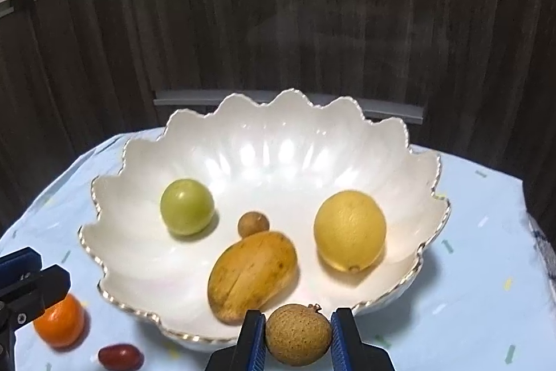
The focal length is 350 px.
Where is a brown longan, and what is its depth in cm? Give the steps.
Pixel: (297, 335)
Edge pixels: (298, 304), (298, 367)
Apparent size = 367 - 304 = 63 px
True size: about 2.1 cm
Depth = focal length * true size / apparent size = 350 * 2.1 / 63 = 11.7 cm
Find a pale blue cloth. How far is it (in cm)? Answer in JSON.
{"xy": [481, 290], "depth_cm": 24.3}
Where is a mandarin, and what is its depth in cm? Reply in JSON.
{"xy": [59, 321], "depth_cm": 21.0}
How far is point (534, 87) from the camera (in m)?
0.485
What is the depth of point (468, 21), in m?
0.454
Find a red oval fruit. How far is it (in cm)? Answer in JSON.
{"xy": [120, 358], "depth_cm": 21.0}
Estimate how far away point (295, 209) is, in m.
0.323
